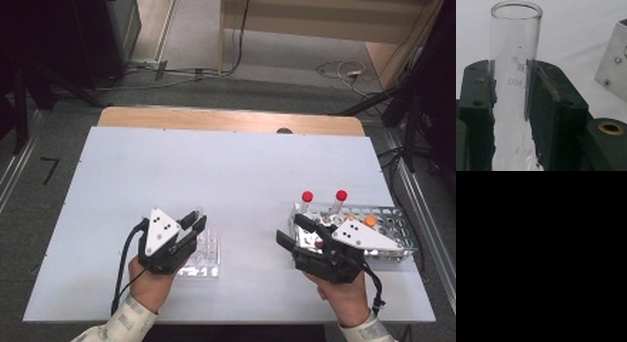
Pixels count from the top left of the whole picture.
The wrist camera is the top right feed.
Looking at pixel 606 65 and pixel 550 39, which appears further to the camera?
pixel 550 39

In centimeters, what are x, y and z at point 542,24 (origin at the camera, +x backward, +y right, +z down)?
(-42.6, 0.0, -9.0)

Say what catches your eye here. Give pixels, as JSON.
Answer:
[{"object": "open clear glass tube", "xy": [514, 71]}]

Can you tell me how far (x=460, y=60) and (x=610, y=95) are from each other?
0.170 m

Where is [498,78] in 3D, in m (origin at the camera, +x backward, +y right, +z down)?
(-0.078, -0.012, -0.002)

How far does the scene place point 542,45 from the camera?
38.1 centimetres

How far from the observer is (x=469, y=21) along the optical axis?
0.394 m

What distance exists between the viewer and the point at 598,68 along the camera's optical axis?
32.9 cm

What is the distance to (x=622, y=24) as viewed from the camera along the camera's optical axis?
0.294 meters

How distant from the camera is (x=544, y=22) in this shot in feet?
1.406

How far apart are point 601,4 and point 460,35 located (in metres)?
0.267

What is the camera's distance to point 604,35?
42.7cm

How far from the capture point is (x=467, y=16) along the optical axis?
1.324 feet

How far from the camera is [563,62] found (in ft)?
1.170

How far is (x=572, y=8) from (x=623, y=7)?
0.306ft
